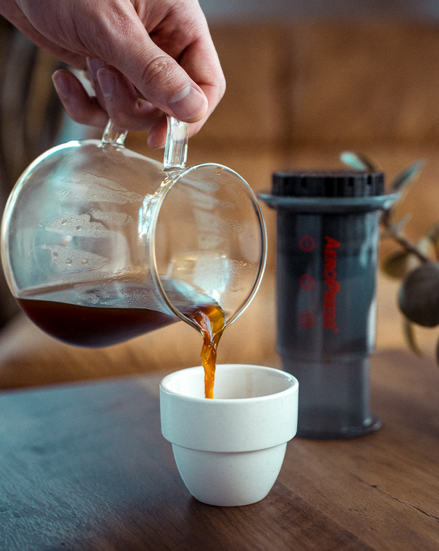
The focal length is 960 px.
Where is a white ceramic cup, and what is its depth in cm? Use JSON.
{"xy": [229, 430], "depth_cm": 49.0}
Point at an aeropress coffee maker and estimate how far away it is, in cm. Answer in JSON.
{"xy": [328, 293], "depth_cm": 60.3}
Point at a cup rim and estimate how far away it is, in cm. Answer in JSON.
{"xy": [229, 400], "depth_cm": 48.7}
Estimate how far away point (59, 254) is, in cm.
53.0
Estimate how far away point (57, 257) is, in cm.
53.1
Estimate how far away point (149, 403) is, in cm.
67.4
